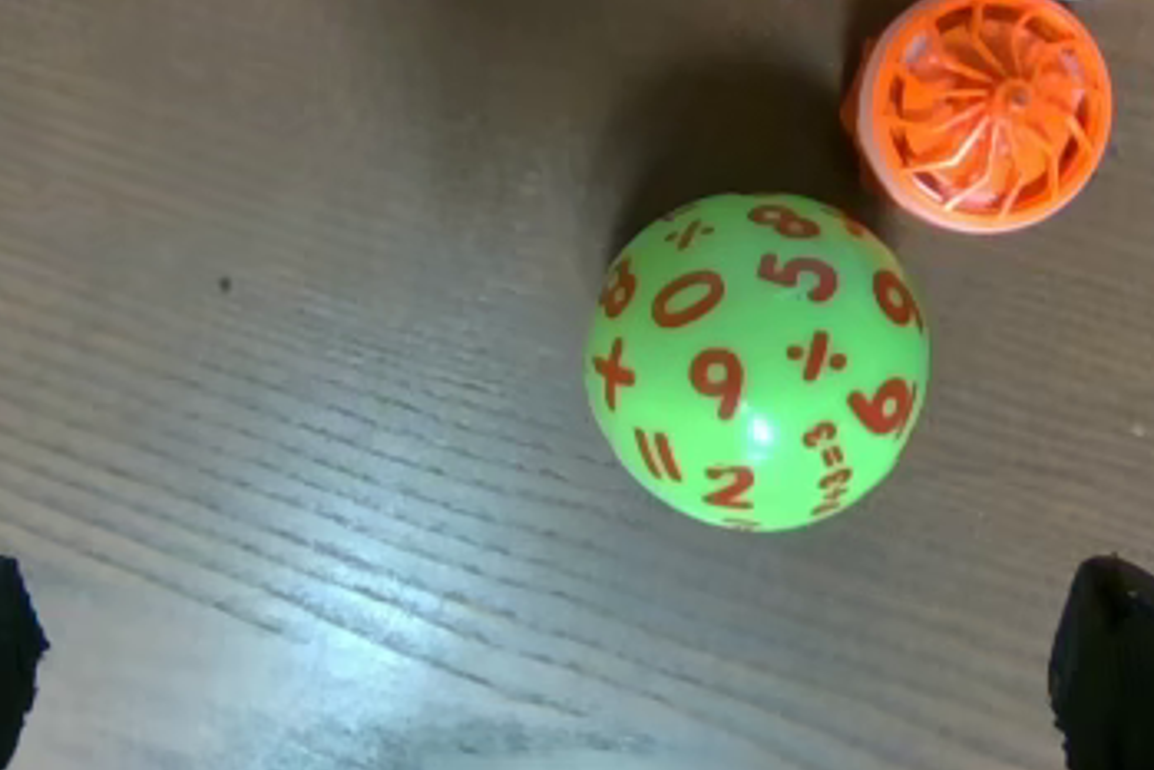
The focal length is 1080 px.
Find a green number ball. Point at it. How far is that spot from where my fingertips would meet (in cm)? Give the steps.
Where the fingertips would meet: at (513, 616), depth: about 9.5 cm
Green number ball: at (762, 328), depth: about 18.3 cm
Forward = object depth - fingertip depth = 18.3 - 9.5 = 8.8 cm
Right of the fingertips: about 4.1 cm
Down from the fingertips: about -1.8 cm
Total distance = sqrt(forward^2 + right^2 + down^2) = sqrt(8.8^2 + 4.1^2 + (-1.8)^2) = 9.9 cm
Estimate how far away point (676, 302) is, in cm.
19.0
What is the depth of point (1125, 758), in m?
0.086
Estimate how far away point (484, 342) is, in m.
0.248
